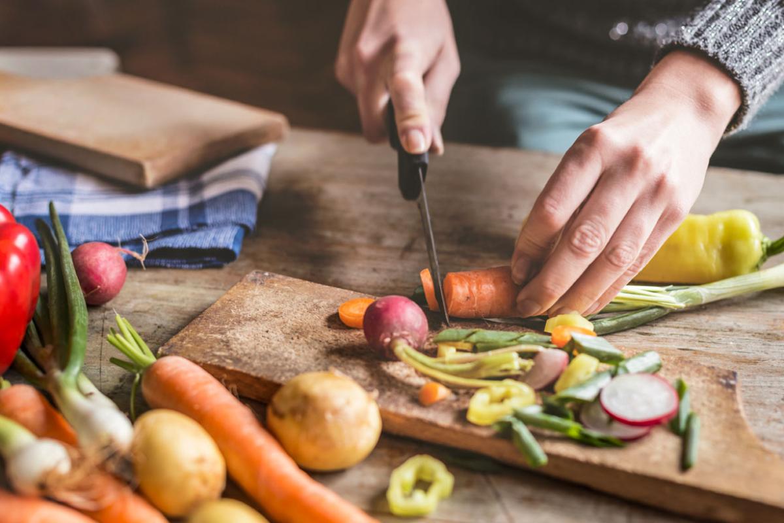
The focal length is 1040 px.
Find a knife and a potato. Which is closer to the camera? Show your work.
Knife: at (416, 192), depth ≈ 65.1 cm
Potato: at (325, 420), depth ≈ 52.2 cm
Comparison: 52.2 < 65.1
Closer to the camera: potato
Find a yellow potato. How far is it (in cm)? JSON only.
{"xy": [176, 462], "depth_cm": 49.7}
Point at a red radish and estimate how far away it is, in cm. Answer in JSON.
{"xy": [639, 399], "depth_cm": 53.8}
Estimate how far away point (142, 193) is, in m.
0.810
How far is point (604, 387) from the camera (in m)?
0.549
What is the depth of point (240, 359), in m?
0.595
